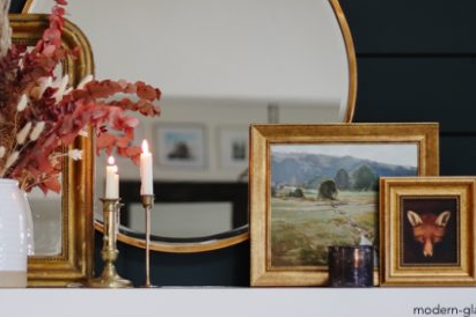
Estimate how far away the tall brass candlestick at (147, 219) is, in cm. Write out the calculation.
Opposite edges: (147, 194), (147, 287)
Physical span ≈ 18.0 cm
Apparent span = 287 − 194 = 93 px
Focal length ≈ 1260 px
Depth = focal length × physical span / apparent span = 1260 × 18.0 / 93 = 243.9 cm
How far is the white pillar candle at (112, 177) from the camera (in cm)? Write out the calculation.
Opposite edges: (111, 155), (111, 199)
Physical span ≈ 8.5 cm
Apparent span = 199 − 155 = 44 px
Depth = focal length × physical span / apparent span = 1260 × 8.5 / 44 = 243.4 cm
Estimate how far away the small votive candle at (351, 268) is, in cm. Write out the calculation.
Opposite edges: (327, 266), (374, 266)
Physical span ≈ 8.8 cm
Apparent span = 374 − 327 = 47 px
Depth = focal length × physical span / apparent span = 1260 × 8.8 / 47 = 235.9 cm
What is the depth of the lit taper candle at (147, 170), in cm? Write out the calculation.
Opposite edges: (145, 139), (146, 195)
Physical span ≈ 10.9 cm
Apparent span = √((146 − 145)² + (195 − 139)²) = 56 px
Depth = focal length × physical span / apparent span = 1260 × 10.9 / 56 = 245.2 cm
